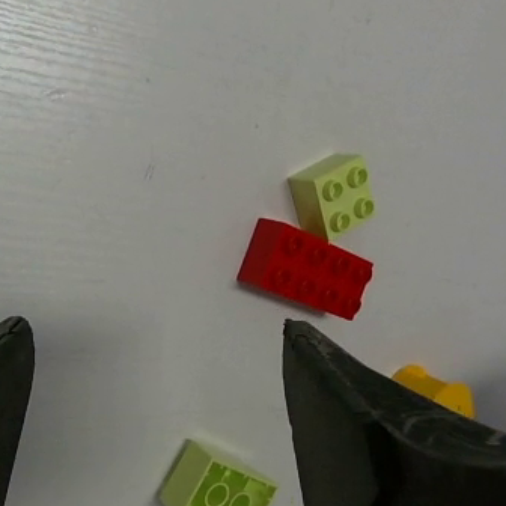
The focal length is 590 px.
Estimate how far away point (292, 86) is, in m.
0.28
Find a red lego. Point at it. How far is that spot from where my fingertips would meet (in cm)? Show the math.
Where the fingertips would meet: at (155, 333), depth ≈ 14.9 cm
Red lego: at (289, 264), depth ≈ 27.0 cm
Ahead = object depth − fingertip depth = 27.0 − 14.9 = 12.1 cm
Right of the fingertips ≈ 5.7 cm
Down from the fingertips ≈ -1.8 cm
Straight-line distance = √(ahead² + right² + down²) = √(12.1² + 5.7² + (-1.8)²) = 13.5 cm
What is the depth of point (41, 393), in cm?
24.4
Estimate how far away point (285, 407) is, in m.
0.31
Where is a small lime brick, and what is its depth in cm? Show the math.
Pixel: (330, 192)
Edges: (296, 209), (368, 185)
Apparent span = √((368 − 296)² + (209 − 185)²) = 76 px
Actual span ≈ 3.6 cm
Distance = focal length × actual span / apparent span = 590 × 3.6 / 76 = 27.9 cm
